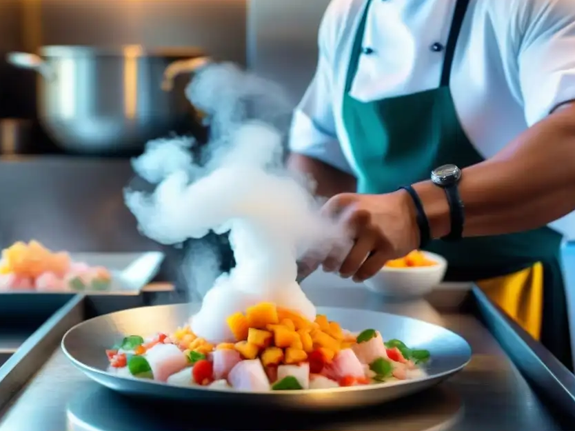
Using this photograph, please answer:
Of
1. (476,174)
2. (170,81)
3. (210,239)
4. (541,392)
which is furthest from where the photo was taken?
(170,81)

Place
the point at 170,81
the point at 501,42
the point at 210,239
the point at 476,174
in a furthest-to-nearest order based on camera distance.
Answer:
the point at 170,81 → the point at 210,239 → the point at 501,42 → the point at 476,174

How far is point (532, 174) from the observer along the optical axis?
4.28 feet

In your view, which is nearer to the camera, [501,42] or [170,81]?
[501,42]

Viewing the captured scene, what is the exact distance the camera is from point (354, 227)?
1.14 m

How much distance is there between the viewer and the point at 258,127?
131 centimetres

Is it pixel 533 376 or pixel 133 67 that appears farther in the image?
pixel 133 67

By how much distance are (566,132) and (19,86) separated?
2.39 m

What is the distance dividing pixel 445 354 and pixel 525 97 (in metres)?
0.63

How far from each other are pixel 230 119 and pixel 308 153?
0.65m

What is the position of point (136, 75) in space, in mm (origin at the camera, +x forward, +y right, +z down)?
(2688, -500, -465)

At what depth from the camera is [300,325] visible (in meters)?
1.01

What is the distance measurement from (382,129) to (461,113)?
0.20 meters

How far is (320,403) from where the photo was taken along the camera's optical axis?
0.85m

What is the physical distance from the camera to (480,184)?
4.21 feet

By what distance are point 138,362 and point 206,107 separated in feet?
2.81

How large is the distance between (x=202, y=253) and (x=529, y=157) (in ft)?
3.39

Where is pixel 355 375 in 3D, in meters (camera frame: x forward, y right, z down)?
(0.95, 0.08, 0.19)

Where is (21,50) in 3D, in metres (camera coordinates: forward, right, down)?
(3.15, -1.04, -0.64)

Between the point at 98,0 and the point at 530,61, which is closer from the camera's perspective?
the point at 530,61

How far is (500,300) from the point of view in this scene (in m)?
1.72

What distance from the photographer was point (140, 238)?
2842 millimetres

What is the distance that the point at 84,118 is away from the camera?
2.71 m
